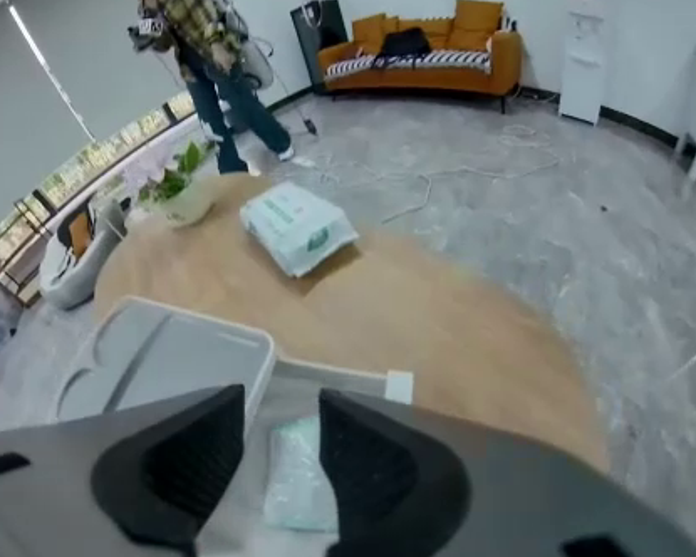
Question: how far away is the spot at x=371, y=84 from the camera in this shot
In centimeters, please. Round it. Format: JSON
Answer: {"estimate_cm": 206}

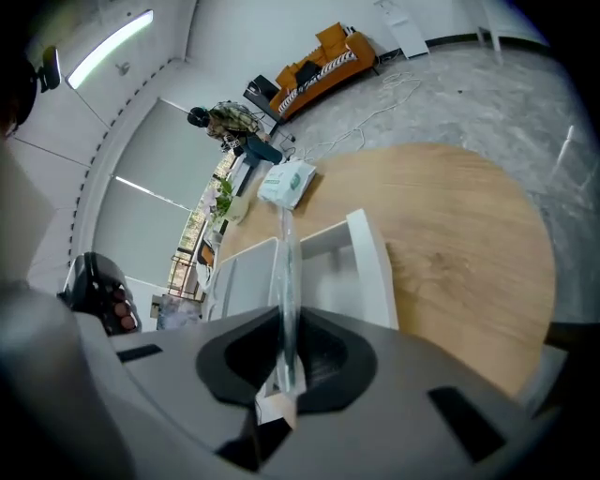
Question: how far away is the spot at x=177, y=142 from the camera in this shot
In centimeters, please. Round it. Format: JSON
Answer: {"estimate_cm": 202}

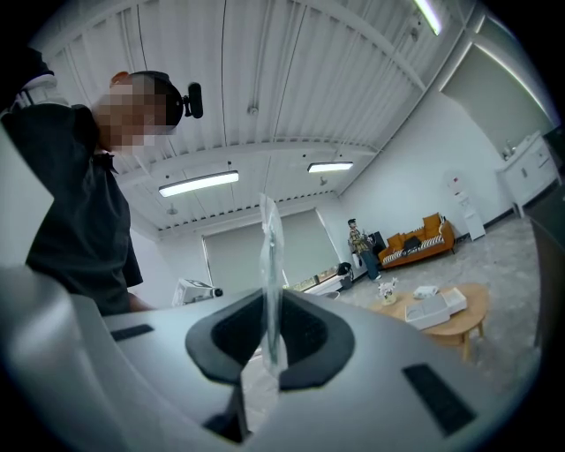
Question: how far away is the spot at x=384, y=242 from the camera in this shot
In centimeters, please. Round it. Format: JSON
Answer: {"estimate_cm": 329}

